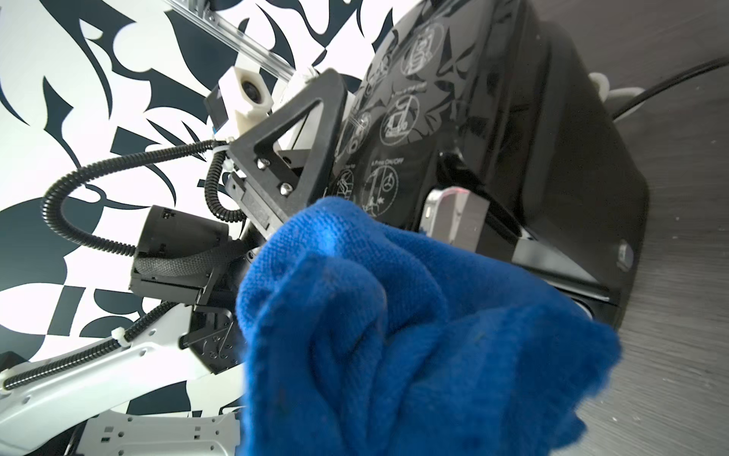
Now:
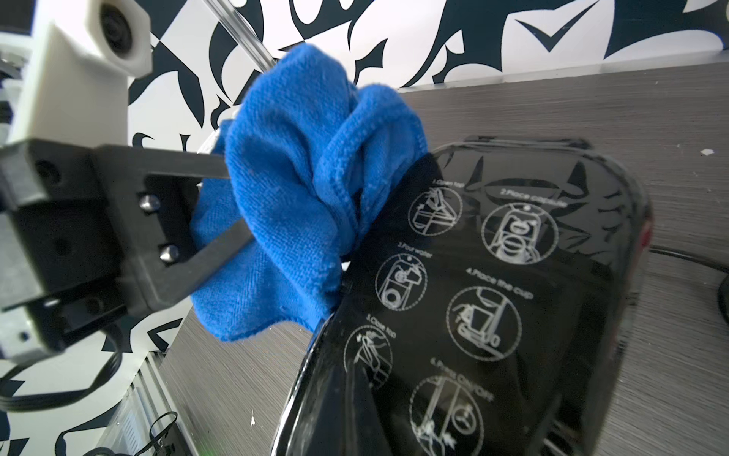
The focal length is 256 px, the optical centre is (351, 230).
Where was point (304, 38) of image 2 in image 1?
[324, 46]
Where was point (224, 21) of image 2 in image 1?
[264, 65]
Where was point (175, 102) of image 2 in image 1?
hidden
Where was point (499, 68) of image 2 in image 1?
out of view
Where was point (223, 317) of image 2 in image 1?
moved
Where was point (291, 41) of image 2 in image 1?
[315, 55]
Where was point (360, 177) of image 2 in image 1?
moved
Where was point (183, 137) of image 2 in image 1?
hidden
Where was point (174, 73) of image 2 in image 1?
hidden
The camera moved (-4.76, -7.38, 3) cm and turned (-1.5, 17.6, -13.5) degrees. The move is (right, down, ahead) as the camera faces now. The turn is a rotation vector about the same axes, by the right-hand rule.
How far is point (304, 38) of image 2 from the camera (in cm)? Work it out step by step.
Same point in image 1: (324, 46)
Lens distortion: small, but non-square pixels can throw off triangulation
Depth ≈ 55.1 cm
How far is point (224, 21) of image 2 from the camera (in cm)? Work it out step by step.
Same point in image 1: (264, 65)
Lens distortion: small, but non-square pixels can throw off triangulation
Depth ≈ 57.5 cm
